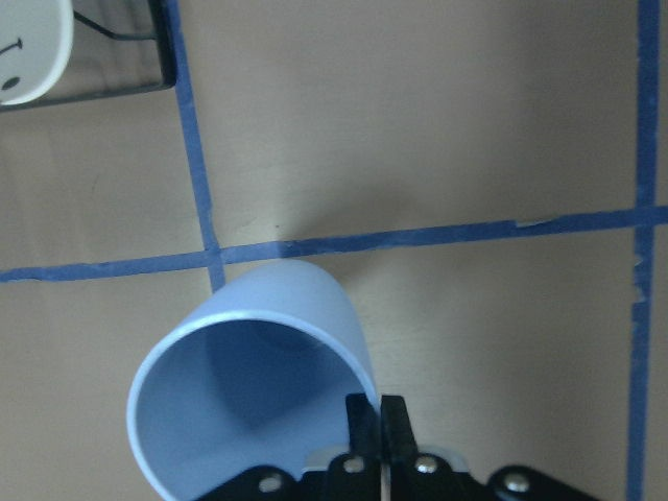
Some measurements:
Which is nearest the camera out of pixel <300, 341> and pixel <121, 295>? pixel <300, 341>
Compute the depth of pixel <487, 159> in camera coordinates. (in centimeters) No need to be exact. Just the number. 27
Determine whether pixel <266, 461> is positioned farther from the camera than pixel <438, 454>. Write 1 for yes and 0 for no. 1
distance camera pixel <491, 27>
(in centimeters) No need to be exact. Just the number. 25
